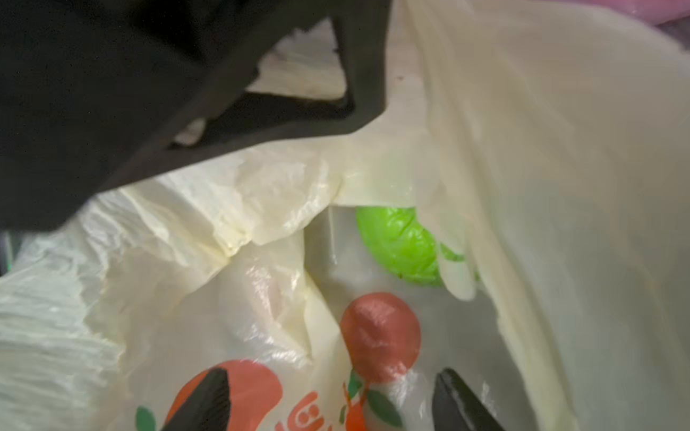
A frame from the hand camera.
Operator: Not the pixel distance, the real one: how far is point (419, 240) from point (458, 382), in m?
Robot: 0.079 meters
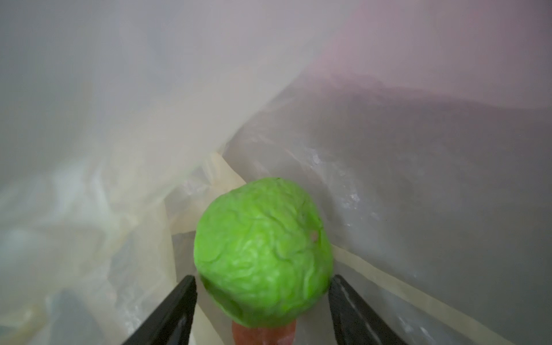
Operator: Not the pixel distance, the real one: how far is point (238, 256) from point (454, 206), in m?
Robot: 0.142 meters
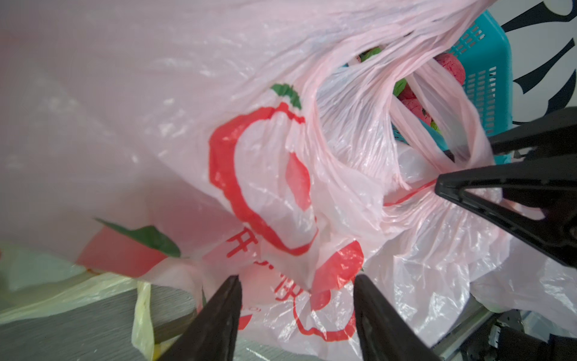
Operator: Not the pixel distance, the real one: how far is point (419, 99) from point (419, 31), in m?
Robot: 0.046 meters
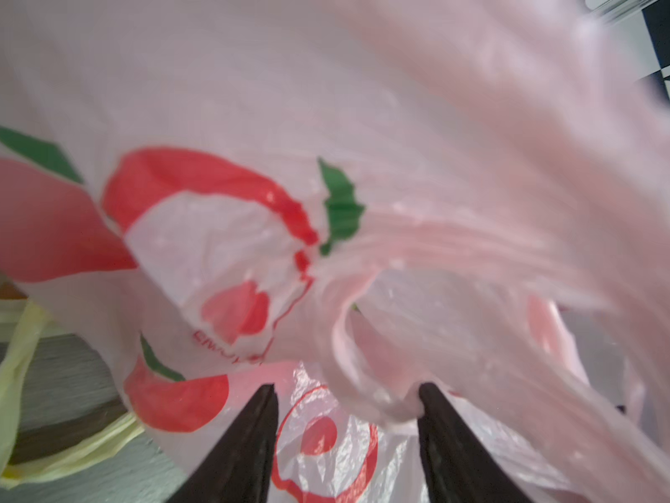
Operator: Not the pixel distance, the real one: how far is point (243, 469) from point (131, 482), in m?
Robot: 0.167 meters
